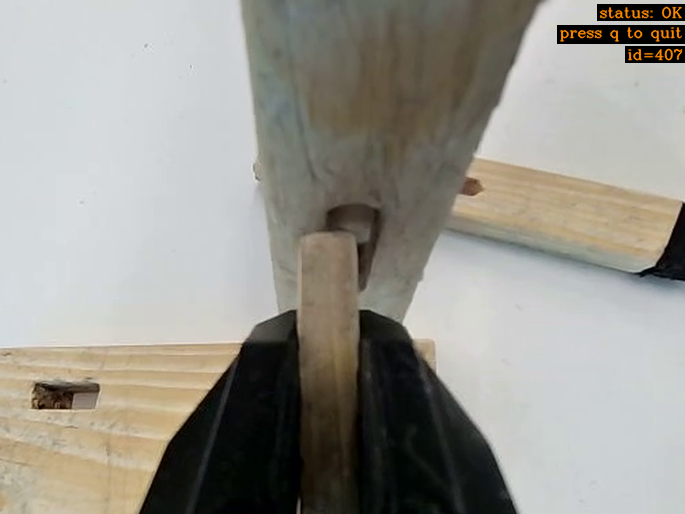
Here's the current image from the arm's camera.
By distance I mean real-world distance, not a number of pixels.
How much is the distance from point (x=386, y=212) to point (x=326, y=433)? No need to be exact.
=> 2 inches.
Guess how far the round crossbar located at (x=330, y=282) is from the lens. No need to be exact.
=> 3 inches.
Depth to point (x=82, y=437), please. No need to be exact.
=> 6 inches.
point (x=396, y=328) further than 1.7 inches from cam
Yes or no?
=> Yes.
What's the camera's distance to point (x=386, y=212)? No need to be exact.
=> 4 inches.
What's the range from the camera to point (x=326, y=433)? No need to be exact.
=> 3 inches.
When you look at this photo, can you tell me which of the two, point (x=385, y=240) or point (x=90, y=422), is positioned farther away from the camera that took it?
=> Point (x=90, y=422).
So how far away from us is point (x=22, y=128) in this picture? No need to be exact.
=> 11 inches.
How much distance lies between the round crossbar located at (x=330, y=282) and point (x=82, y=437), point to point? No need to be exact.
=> 6 inches.
